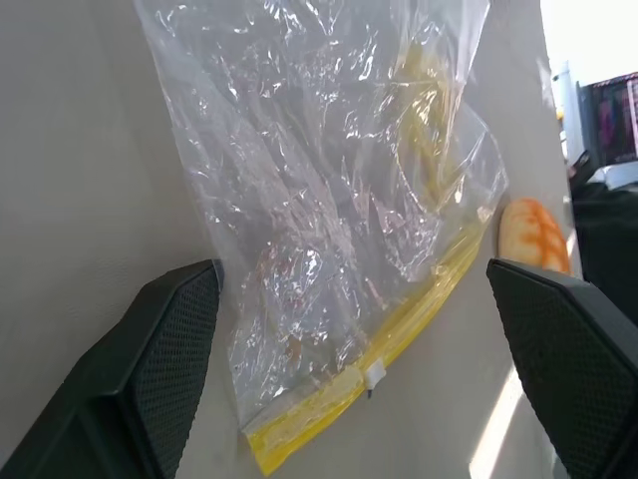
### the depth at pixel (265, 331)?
10.5 centimeters

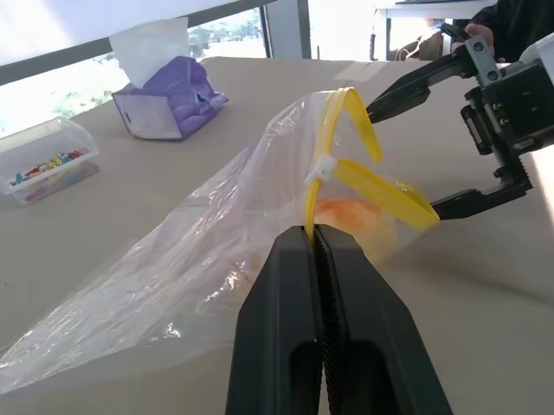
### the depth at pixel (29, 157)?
40.0 centimeters

